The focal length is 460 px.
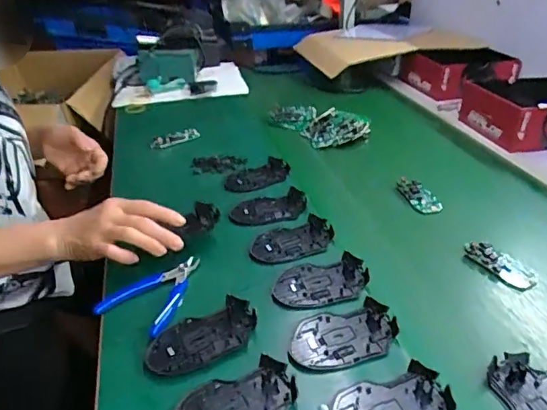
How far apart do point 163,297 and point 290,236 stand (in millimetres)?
188

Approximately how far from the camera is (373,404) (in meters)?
0.41

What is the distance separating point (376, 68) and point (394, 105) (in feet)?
0.64

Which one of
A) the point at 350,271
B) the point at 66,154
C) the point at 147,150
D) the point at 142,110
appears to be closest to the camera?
the point at 350,271

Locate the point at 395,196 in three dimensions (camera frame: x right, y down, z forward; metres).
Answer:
(0.198, -0.014, 0.737)

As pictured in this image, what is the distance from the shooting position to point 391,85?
110.7 cm

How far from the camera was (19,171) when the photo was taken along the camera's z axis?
2.642ft

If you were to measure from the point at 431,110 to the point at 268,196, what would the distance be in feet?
1.75

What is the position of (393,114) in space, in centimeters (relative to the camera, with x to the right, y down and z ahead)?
(28.6, -21.5, 107.9)

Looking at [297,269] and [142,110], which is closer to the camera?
[297,269]

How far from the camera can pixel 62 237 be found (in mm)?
587

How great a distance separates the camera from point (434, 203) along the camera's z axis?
0.72 meters

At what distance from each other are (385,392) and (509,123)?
657 millimetres

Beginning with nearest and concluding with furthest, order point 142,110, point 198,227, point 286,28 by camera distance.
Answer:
1. point 198,227
2. point 142,110
3. point 286,28

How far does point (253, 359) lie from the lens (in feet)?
1.51

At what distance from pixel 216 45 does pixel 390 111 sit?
67.5 cm

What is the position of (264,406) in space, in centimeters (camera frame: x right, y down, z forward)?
(-0.8, 18.3, 41.8)

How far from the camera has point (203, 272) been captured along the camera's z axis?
59.7 cm

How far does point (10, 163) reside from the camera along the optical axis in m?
0.79

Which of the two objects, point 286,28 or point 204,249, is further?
point 286,28

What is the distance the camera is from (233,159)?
83.6cm

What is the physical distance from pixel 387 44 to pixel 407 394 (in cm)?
127.3

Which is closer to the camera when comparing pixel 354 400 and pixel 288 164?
pixel 354 400
